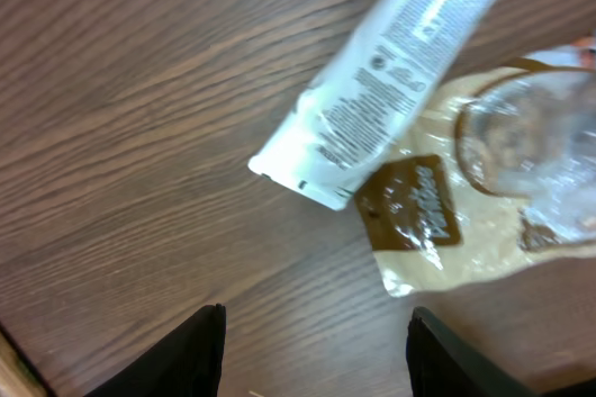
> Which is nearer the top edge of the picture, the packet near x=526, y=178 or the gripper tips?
the packet near x=526, y=178
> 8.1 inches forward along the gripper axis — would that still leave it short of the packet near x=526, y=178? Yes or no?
no
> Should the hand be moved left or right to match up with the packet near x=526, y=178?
right
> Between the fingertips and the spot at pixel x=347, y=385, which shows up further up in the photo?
the fingertips
